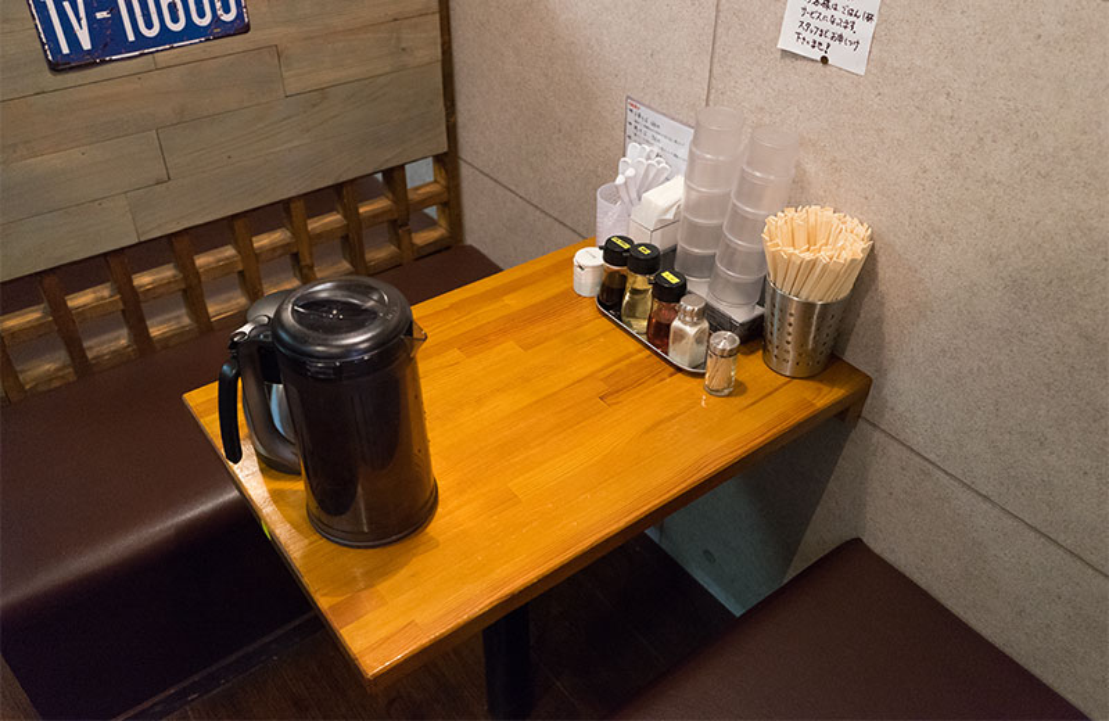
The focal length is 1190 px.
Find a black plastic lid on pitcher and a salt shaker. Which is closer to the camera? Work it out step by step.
Black plastic lid on pitcher: at (341, 325), depth ≈ 116.7 cm
Salt shaker: at (689, 333), depth ≈ 145.4 cm
Comparison: 116.7 < 145.4
Closer to the camera: black plastic lid on pitcher
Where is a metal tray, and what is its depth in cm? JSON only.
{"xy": [646, 344], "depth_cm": 152.3}
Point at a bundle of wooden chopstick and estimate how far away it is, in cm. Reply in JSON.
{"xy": [815, 251], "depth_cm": 139.4}
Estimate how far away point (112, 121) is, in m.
1.67
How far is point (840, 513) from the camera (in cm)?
164.8
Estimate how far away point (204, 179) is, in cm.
180.0
